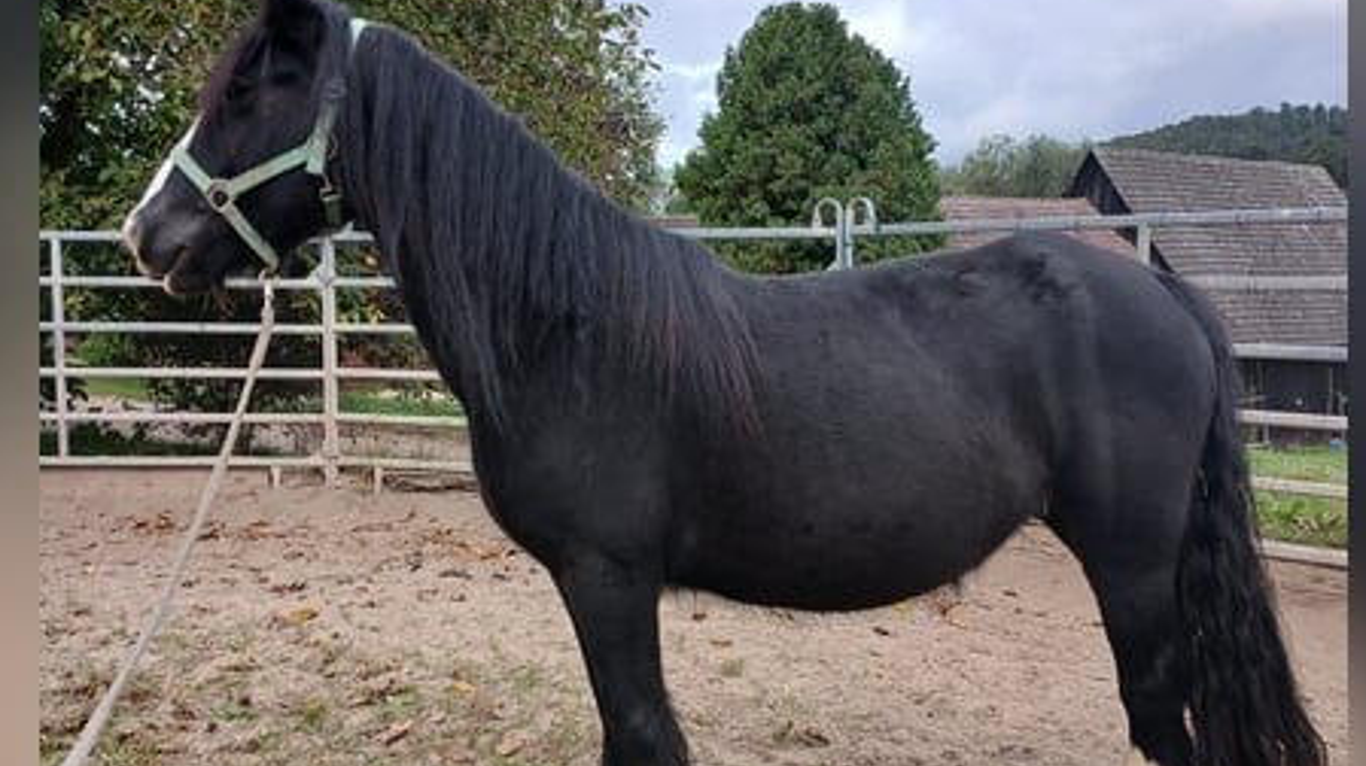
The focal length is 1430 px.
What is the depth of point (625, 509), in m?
2.818
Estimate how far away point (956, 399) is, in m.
3.001
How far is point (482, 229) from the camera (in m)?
2.730
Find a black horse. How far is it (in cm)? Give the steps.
Position in the image: (774, 436)
Endpoints: (190, 135), (1321, 746)
Span in pixels = sqrt((1321 - 190)^2 + (746 - 135)^2) = 1285 px
Real span: about 262.0 cm
Depth = focal length * real span / span in pixels = 1430 * 262.0 / 1285 = 291.6 cm
